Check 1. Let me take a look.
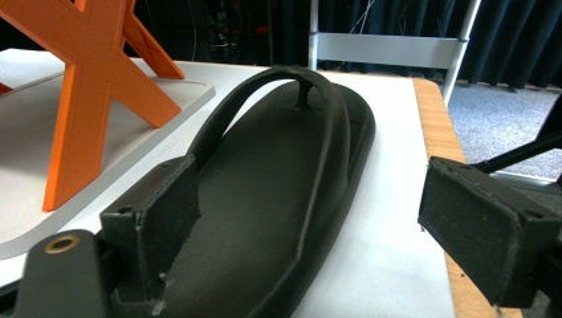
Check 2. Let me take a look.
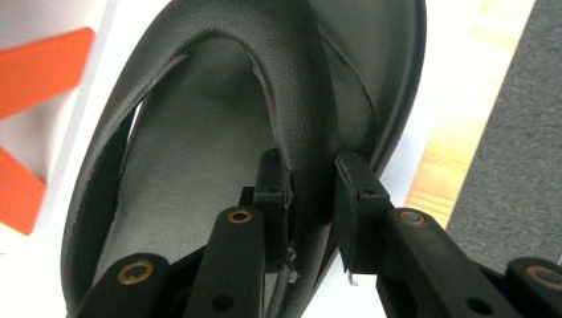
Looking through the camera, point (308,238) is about 10.9 cm away.
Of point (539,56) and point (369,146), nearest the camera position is point (369,146).
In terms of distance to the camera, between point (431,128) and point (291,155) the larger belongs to point (431,128).
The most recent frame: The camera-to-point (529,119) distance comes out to 76.7 cm.
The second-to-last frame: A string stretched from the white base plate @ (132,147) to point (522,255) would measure 24.6 cm.
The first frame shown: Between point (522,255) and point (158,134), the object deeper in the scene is point (158,134).
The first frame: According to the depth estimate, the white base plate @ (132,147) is 23.4 cm from the camera.
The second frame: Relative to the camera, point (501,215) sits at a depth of 79.0 cm.
